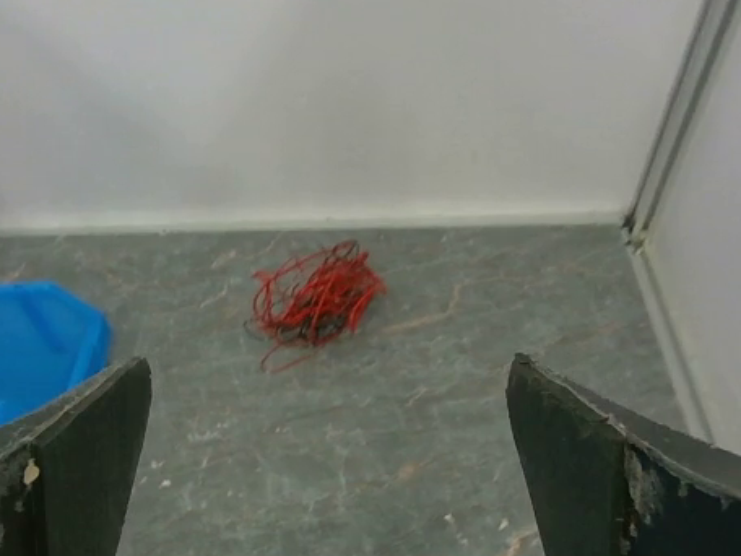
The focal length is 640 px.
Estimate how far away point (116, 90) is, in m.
0.723
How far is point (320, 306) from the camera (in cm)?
69.7
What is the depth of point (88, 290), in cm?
78.3
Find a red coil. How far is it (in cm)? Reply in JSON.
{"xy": [311, 301], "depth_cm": 70.4}
